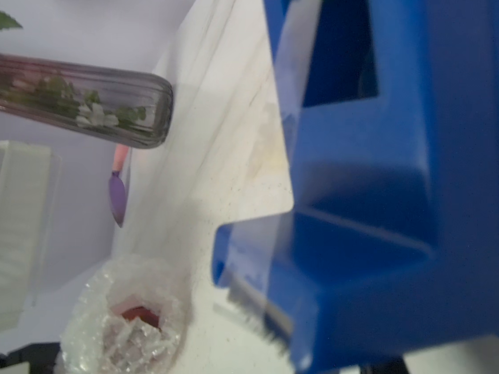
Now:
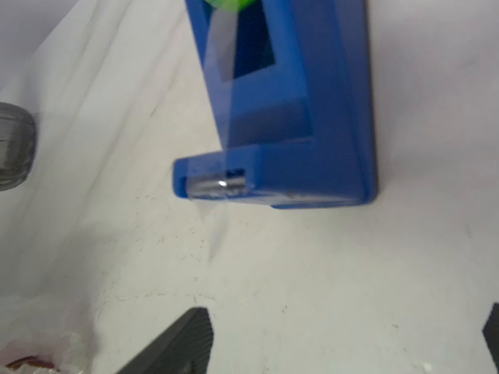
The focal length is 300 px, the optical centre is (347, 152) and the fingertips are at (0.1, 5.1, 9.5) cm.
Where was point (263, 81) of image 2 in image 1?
[354, 122]
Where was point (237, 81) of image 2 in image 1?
[311, 111]
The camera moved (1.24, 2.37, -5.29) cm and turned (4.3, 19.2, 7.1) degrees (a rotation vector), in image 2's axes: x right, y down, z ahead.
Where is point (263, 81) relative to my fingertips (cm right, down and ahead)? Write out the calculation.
Match in image 1: (354, 122)
Lens distortion: small
Without the rotation = (354, 122) rotated by (-4.3, -19.2, -7.1) degrees = (248, 150)
Parallax in y = 150 - 81 = 69 px
Pixels from centre = 150 - 152 = -2 px
Depth = (focal length * move down - pixels from centre * move ahead) / parallax = (300 * 2.37 - (-2) * (-5.29)) / 69 = (711 - 10.58) / 69 = 700.42 / 69 = 10.2 cm
Right of the camera ~ -2.8 cm
Down from the camera ~ -2.2 cm
Offset = (right, down, depth) - fingertips = (-2.8, -2.2, 10.2) - (0.1, 5.1, 9.5) = (-2.9, -7.3, 0.7) cm
Would closing now pinch that exact spot? no
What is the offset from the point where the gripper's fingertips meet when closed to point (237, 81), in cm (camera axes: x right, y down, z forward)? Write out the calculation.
Match in image 1: (311, 111)
Lens distortion: small
Without the rotation = (311, 111) rotated by (-4.3, -19.2, -7.1) degrees = (197, 143)
Parallax in y = 143 - 81 = 62 px
Pixels from centre = 143 - 152 = -9 px
Depth = (focal length * move down - pixels from centre * move ahead) / parallax = (300 * 2.37 - (-9) * (-5.29)) / 62 = (711 - 47.61) / 62 = 663.39 / 62 = 10.7 cm
Right of the camera = (x - centre x) * depth / focal length = (237 - 347) * 10.7 / 300 = -3.9 cm
Down from the camera = (y - centre y) * depth / focal length = (81 - 152) * 10.7 / 300 = -2.5 cm
Offset = (right, down, depth) - fingertips = (-3.9, -2.5, 10.7) - (0.1, 5.1, 9.5) = (-4.0, -7.6, 1.2) cm
Would closing now pinch that exact spot? no
